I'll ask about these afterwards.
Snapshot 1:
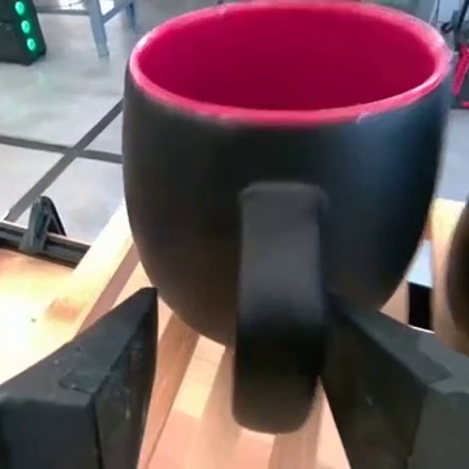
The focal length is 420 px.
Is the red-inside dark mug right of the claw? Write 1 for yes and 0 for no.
1
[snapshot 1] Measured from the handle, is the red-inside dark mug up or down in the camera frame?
Up.
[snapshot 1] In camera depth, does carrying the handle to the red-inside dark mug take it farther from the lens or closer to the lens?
Farther.
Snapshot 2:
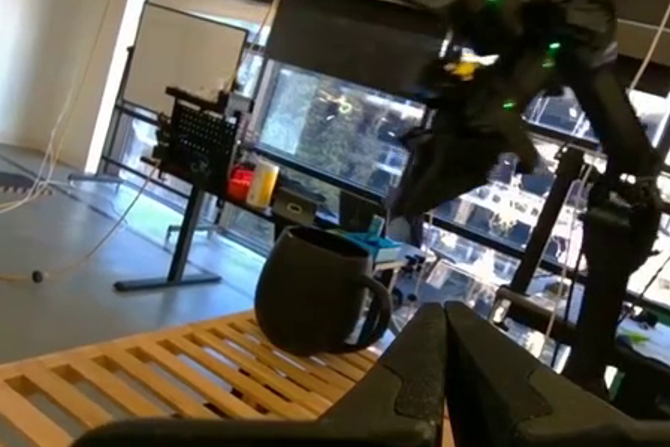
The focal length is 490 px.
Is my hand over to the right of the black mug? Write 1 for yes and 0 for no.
1
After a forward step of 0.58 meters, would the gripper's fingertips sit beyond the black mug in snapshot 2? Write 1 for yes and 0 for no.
1
